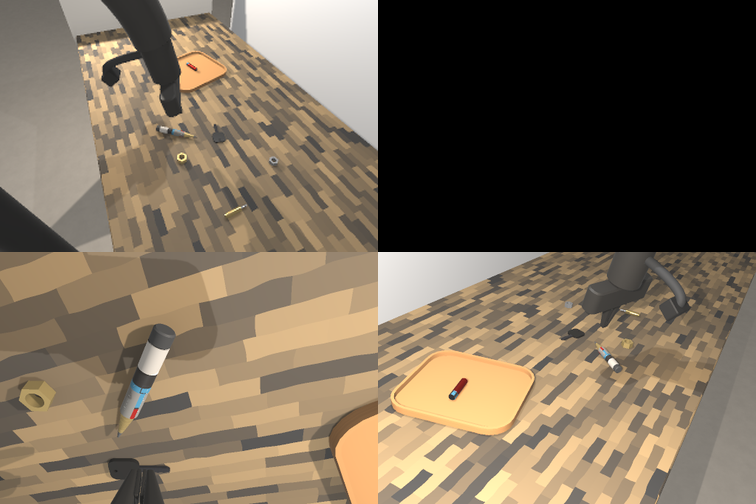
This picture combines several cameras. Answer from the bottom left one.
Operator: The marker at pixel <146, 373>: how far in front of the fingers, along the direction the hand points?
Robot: ~4cm
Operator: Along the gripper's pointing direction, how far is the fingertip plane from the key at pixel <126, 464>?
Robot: ~7cm
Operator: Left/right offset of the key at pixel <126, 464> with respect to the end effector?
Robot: Left by 2cm
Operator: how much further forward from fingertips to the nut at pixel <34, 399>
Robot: ~6cm
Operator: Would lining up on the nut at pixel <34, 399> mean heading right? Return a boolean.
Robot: False
